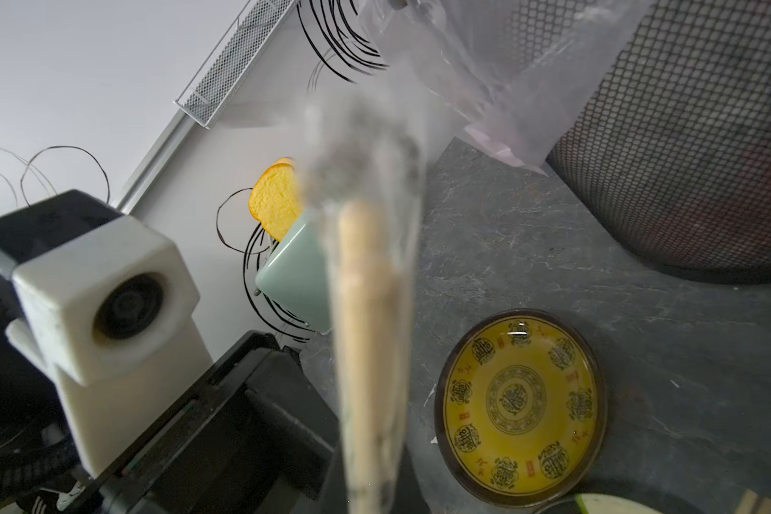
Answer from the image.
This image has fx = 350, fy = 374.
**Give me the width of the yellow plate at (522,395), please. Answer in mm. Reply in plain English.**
For the yellow plate at (522,395), the width is 144 millimeters.

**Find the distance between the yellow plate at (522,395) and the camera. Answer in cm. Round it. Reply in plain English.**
In this image, the depth of the yellow plate at (522,395) is roughly 29 centimeters.

